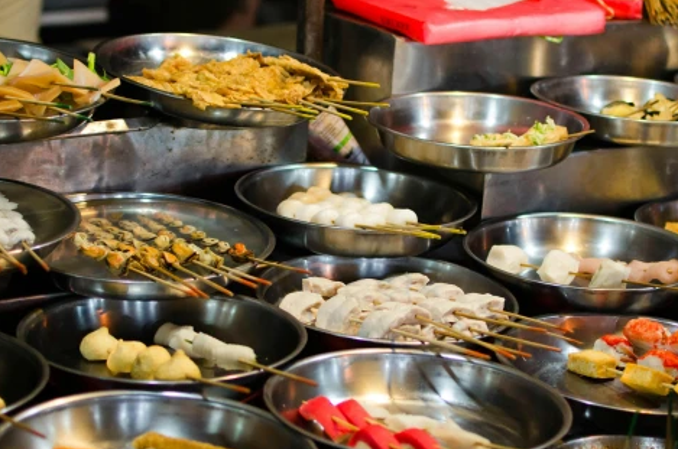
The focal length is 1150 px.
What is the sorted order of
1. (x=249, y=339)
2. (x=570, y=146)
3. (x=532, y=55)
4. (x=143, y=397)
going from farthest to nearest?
(x=532, y=55) → (x=570, y=146) → (x=249, y=339) → (x=143, y=397)

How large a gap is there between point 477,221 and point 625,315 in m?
0.77

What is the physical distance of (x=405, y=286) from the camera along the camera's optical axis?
3859 mm

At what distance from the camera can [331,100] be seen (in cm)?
425

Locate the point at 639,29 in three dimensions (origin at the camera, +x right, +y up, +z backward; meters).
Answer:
(1.39, 0.90, -5.36)

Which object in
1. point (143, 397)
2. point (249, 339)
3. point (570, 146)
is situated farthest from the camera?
point (570, 146)

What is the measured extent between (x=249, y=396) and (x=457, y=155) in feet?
4.45

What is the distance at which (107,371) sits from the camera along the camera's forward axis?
3.41 metres

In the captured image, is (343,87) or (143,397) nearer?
(143,397)

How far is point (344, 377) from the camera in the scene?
3311 mm

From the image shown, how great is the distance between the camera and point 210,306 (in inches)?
144

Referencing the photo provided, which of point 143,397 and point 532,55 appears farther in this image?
point 532,55

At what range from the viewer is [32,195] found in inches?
149

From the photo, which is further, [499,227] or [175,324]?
[499,227]

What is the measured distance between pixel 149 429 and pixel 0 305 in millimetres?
843

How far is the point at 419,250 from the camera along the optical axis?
4.00 meters

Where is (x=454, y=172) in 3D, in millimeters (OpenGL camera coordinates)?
(462, 207, -4615)

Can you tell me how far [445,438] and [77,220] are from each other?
54.1 inches

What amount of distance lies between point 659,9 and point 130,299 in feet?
9.96

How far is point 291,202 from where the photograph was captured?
13.9 feet

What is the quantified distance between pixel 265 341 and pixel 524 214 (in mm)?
1429

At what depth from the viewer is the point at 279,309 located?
11.7 ft

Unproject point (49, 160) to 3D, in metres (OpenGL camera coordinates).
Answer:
(-1.00, 0.22, -3.98)
